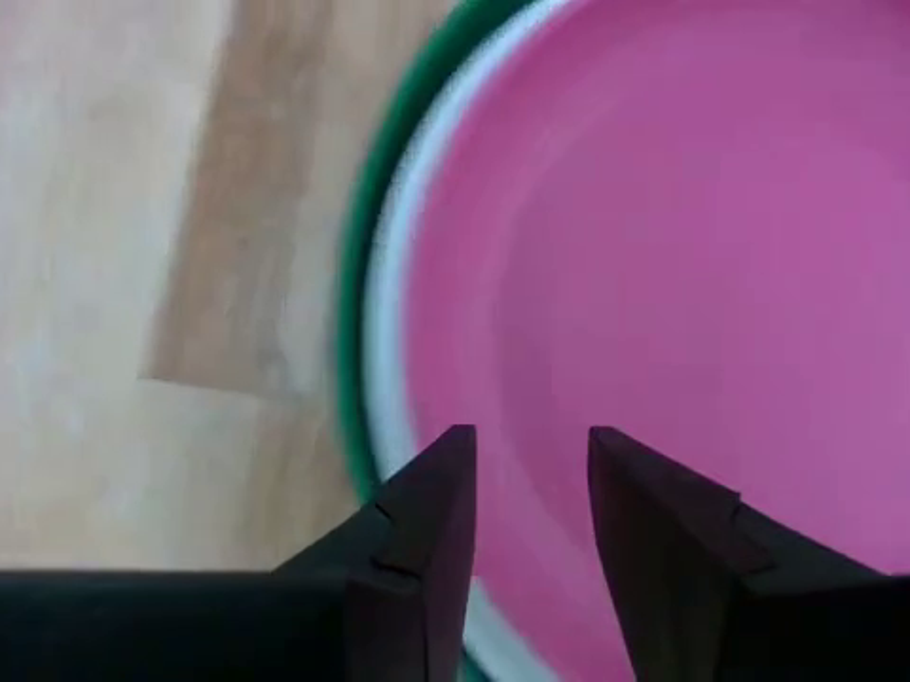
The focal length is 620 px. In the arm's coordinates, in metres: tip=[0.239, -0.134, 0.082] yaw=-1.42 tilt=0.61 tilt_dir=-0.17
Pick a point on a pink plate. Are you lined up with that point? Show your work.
Pink plate: pixel (742, 249)
Spot straight below the gripper: (472, 464)
Error right in the image ≈ 0.076 m
Error up in the image ≈ 0.060 m
Image right, in the arm's axes = (cos(yaw), sin(yaw)) = (cos(-1.42), sin(-1.42)) = (0.150, -0.989)
Image up, in the arm's axes = (-sin(yaw), cos(yaw)) = (0.989, 0.150)
Move = error right · image right + error up · image up = 0.076 · (0.150, -0.989) + 0.060 · (0.989, 0.150) = (0.071, -0.066) m
Goal = tip + move = (0.239, -0.134) + (0.071, -0.066) = (0.310, -0.200) m
Distance to move = √(0.071² + (-0.066)²) = 0.097 m
Lined up (within 0.02 m)? 0.097 ≥ 0.02, so no
